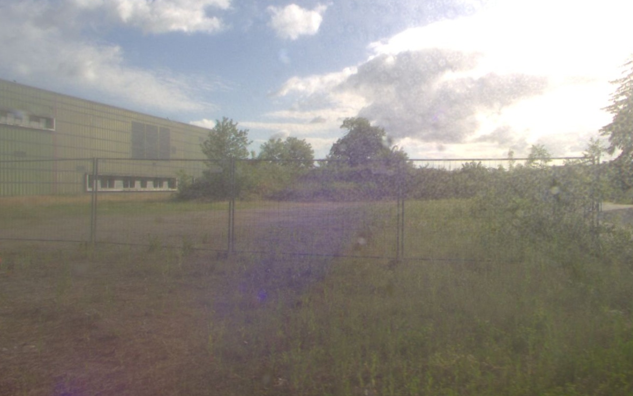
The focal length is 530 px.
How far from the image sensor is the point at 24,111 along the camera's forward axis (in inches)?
1914

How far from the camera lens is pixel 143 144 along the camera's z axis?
6618cm

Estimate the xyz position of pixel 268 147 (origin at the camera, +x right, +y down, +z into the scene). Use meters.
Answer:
(-6.83, -6.98, 76.06)

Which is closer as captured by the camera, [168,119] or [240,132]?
[240,132]

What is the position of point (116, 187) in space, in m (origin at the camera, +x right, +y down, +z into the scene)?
(-22.59, -1.14, 61.10)

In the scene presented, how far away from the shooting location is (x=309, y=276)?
8709 mm

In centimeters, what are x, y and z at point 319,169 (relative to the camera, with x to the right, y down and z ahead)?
(51, -347, 6586)

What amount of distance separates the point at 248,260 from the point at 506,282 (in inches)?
173

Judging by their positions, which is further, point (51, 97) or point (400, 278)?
point (51, 97)

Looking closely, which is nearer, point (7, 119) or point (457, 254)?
point (457, 254)

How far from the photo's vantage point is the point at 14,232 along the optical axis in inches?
622

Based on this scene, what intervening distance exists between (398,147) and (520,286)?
2806 inches

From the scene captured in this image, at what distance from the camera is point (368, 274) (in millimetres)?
8441

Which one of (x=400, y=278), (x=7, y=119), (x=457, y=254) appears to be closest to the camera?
(x=400, y=278)

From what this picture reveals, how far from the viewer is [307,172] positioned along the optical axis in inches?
2741

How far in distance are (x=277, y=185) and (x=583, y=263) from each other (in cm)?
4913

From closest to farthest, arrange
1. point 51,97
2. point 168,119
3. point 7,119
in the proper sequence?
point 7,119
point 51,97
point 168,119

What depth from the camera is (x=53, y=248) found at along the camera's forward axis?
1144cm

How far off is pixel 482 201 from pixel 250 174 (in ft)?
84.6

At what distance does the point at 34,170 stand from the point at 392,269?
49094mm

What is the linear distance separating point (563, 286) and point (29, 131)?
5221 centimetres

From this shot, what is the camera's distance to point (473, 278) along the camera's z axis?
766 centimetres

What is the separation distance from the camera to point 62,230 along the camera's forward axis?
16.4 m
